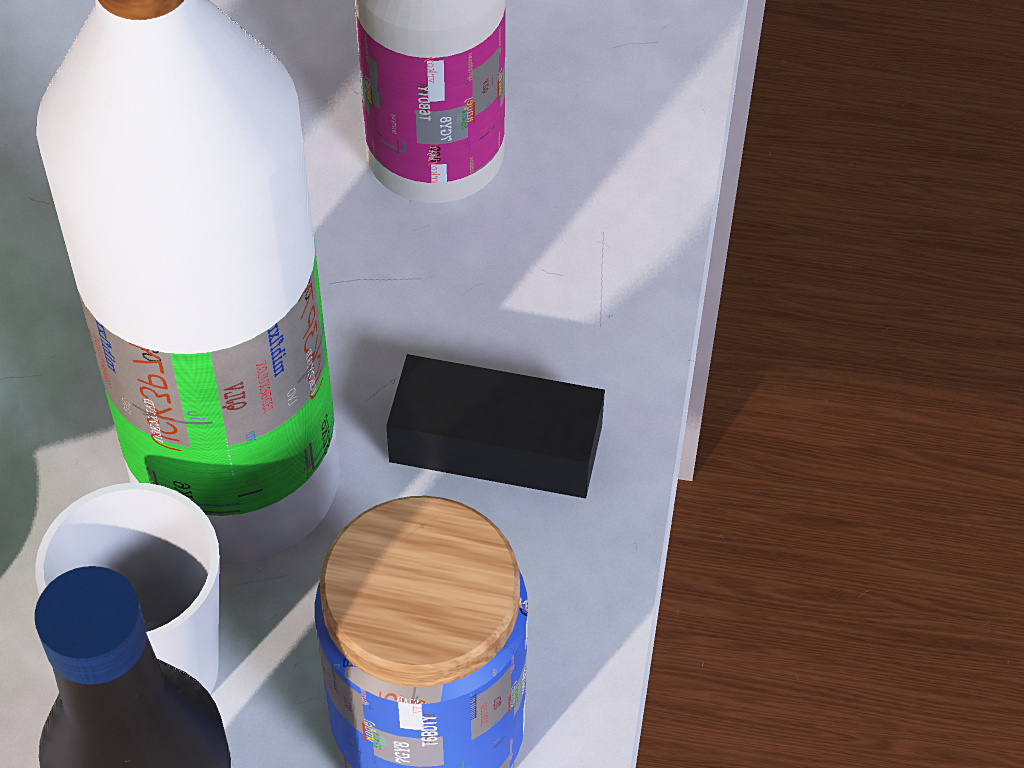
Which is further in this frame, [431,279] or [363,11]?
[431,279]

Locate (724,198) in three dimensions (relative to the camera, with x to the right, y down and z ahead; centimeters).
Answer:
(14.3, -12.5, 144.3)

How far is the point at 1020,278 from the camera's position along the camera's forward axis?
186.6 centimetres

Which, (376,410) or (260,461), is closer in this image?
(260,461)

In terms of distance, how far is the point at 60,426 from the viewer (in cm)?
92.8

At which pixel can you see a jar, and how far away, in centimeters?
(423,638), 73.6 centimeters

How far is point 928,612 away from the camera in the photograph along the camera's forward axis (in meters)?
1.686

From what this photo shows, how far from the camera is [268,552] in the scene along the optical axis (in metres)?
0.890

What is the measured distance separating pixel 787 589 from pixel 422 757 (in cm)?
94.7

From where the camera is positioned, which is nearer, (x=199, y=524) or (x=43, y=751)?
(x=43, y=751)

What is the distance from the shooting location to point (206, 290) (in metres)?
0.733

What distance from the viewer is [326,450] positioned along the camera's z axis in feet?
2.865

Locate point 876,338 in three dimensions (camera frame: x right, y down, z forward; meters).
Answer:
(0.311, -0.039, 1.830)

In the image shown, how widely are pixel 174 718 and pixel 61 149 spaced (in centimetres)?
18.8

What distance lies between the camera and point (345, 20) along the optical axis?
106.0 cm

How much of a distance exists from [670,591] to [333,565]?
96.6 cm

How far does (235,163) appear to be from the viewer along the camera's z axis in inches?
27.46

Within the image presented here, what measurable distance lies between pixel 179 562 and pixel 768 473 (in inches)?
38.56
